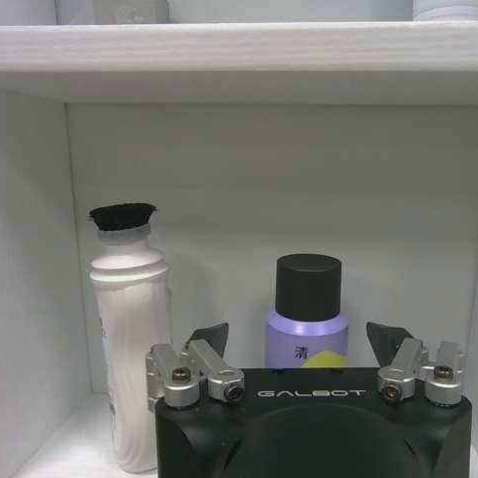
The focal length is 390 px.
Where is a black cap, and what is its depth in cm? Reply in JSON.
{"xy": [308, 289], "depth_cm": 18.9}
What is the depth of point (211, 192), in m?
0.247
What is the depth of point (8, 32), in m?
0.153
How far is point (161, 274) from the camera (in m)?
0.202
